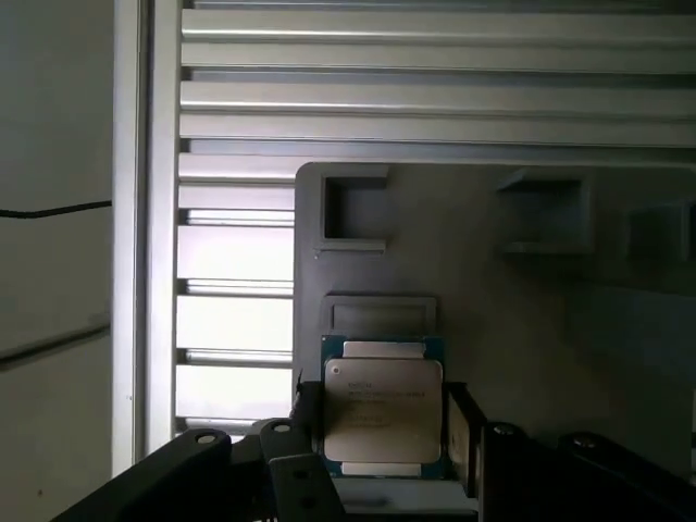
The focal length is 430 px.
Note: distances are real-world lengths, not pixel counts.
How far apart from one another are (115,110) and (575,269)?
0.881 feet

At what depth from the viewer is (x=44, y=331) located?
1094 millimetres

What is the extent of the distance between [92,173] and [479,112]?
3.672 ft

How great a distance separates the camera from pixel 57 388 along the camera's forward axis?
3.605 ft

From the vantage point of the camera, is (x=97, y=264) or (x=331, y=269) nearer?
(x=331, y=269)

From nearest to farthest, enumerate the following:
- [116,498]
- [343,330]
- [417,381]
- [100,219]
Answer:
[116,498] < [417,381] < [343,330] < [100,219]

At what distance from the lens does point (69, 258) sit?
1.087 meters

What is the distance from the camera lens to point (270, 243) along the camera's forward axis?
24.1cm

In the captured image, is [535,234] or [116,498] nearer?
[116,498]

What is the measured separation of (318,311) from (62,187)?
3.705 ft

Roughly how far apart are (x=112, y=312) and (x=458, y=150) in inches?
8.45

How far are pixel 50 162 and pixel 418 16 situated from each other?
1167 mm

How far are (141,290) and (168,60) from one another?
0.428ft

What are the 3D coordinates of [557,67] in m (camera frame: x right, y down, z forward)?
(0.114, -0.109, 0.233)

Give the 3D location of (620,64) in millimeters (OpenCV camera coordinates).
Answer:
(148, -110, 232)

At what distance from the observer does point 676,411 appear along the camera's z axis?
0.762 feet

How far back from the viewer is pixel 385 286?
232mm

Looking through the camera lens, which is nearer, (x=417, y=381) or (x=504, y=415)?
(x=417, y=381)

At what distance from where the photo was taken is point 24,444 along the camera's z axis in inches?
43.66

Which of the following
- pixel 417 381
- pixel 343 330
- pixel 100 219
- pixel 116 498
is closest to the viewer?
pixel 116 498

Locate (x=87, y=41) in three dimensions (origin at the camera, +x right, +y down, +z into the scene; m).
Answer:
(-0.661, -0.567, 1.074)

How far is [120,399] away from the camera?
9.58 inches

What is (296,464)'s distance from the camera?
9.5 centimetres
